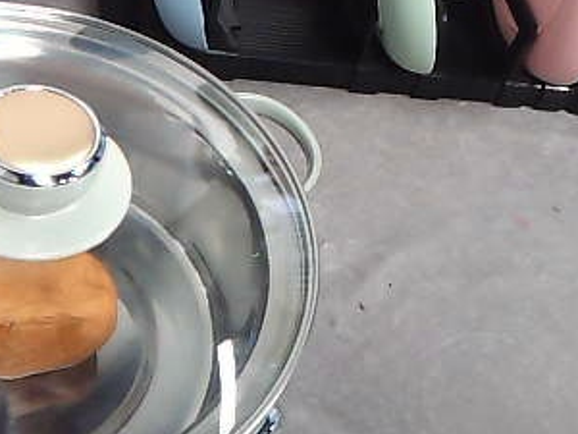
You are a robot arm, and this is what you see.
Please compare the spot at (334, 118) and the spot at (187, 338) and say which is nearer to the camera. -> spot at (187, 338)
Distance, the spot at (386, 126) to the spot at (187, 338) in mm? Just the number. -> 267
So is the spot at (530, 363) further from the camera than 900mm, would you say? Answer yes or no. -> No
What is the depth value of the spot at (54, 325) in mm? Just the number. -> 384
